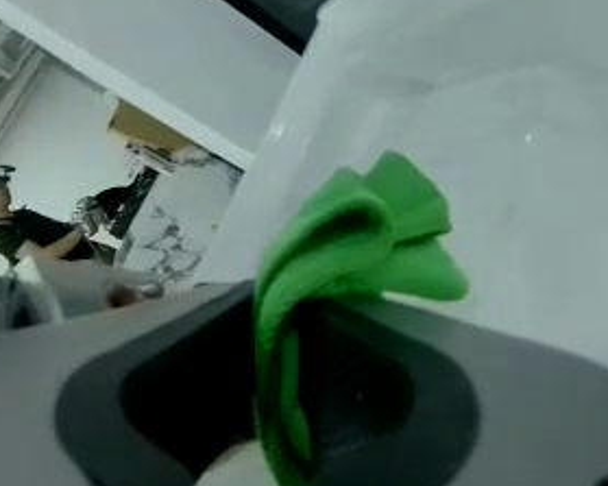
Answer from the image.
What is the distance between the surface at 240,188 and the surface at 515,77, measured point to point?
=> 271 millimetres
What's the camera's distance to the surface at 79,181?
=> 2672 millimetres
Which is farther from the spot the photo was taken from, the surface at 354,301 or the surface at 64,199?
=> The surface at 64,199
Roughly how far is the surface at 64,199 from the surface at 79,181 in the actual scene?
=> 224 millimetres
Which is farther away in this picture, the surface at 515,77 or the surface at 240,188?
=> The surface at 240,188
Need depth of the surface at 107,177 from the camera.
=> 2757 millimetres
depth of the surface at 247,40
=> 531 millimetres
